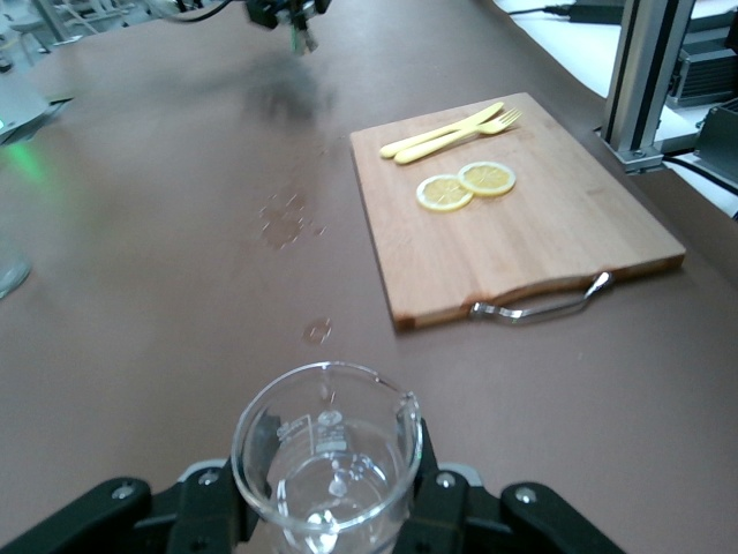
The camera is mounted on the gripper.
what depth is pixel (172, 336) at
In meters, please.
0.409 meters
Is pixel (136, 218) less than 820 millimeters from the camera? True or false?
true
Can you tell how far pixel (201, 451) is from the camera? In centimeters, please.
32.2 centimeters
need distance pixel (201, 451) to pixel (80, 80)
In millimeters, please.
1127 millimeters
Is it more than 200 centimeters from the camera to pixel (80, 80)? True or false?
false
